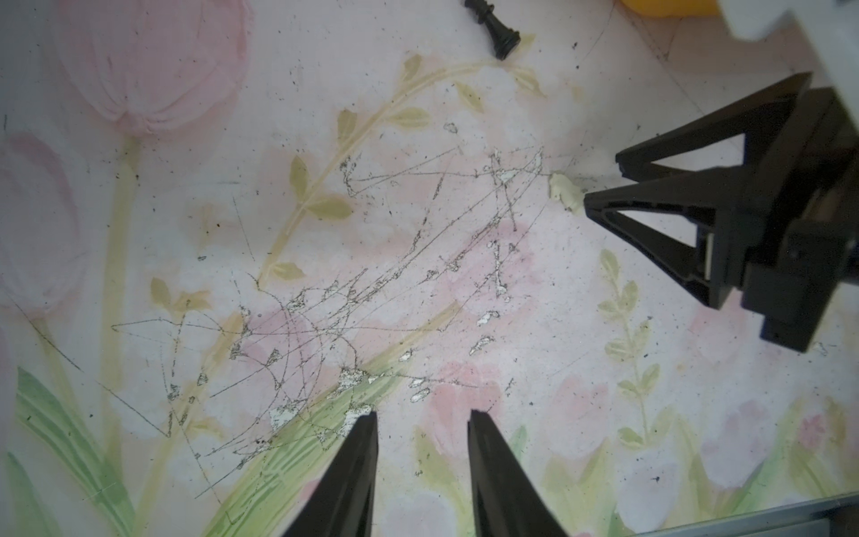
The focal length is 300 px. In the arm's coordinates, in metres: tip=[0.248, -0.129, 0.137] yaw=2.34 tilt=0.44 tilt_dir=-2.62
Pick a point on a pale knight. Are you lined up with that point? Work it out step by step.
Pale knight: at (564, 190)
Where the gripper would land: (405, 328)
Gap right in the picture ~ 0.117 m
Gap up in the picture ~ 0.094 m
Picture right, in the arm's axes = (cos(yaw), sin(yaw)) = (cos(2.34), sin(2.34)) = (-0.696, 0.718)
Picture up, in the arm's axes = (-sin(yaw), cos(yaw)) = (-0.718, -0.696)
Move = gap right * picture right + gap up * picture up = 0.117 * (-0.696, 0.718) + 0.094 * (-0.718, -0.696) = (-0.149, 0.019) m
Goal = tip + move = (0.248, -0.129) + (-0.149, 0.019) = (0.099, -0.110) m
Length of the move = sqrt((-0.149)**2 + 0.019**2) = 0.150 m
Lined up (within 0.02 m)? 0.150 >= 0.02, so no
